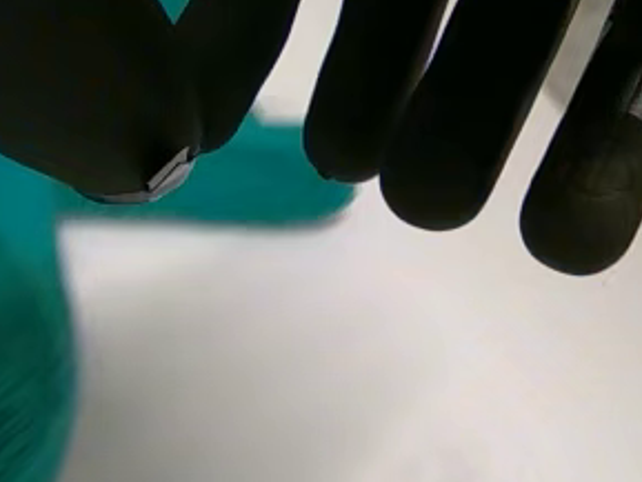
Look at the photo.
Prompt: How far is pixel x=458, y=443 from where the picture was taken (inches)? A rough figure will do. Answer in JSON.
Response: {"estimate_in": 14}

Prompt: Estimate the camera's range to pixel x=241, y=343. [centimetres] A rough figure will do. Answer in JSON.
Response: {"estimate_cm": 31}

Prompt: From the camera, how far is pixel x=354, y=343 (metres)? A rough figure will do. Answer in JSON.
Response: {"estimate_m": 0.35}

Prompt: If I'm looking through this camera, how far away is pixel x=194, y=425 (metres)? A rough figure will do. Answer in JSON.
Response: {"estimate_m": 0.28}

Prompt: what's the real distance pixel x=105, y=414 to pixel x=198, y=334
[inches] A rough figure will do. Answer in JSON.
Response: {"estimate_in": 2}

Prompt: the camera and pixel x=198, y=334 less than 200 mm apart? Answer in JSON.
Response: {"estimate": false}

